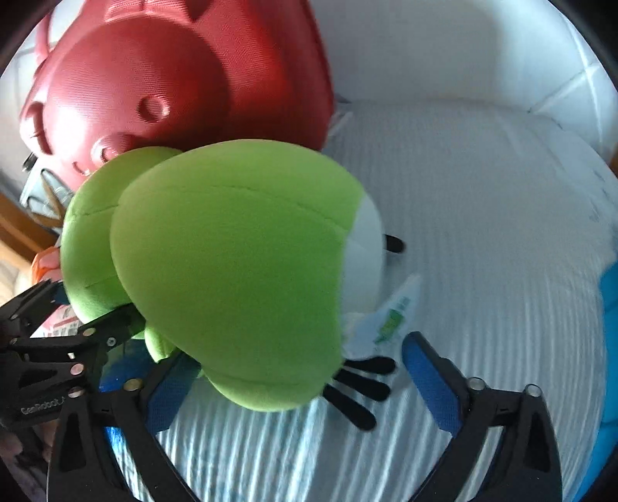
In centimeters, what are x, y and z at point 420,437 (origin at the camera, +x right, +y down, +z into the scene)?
(6.2, 9.2, 9.0)

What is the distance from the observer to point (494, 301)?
10.8 cm

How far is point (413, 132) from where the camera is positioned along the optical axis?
0.18 metres

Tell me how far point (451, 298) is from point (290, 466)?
0.13 meters

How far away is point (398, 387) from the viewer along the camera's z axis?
107 mm

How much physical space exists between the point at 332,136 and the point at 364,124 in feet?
0.12

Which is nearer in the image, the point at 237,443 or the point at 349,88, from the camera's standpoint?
the point at 237,443

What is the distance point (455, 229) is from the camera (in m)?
0.13

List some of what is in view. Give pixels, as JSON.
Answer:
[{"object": "paper tag", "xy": [394, 317]}]

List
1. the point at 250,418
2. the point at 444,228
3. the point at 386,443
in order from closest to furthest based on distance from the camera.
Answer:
the point at 386,443, the point at 250,418, the point at 444,228

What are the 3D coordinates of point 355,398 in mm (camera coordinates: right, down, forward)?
(27, 72, 110)

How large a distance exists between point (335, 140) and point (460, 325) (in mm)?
184

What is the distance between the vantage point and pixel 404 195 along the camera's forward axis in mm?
155

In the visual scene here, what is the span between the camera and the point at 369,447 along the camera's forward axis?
3.72 inches

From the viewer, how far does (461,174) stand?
151 mm

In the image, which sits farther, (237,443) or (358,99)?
(358,99)

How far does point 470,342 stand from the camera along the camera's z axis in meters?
0.10

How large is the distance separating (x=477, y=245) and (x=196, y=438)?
225 mm
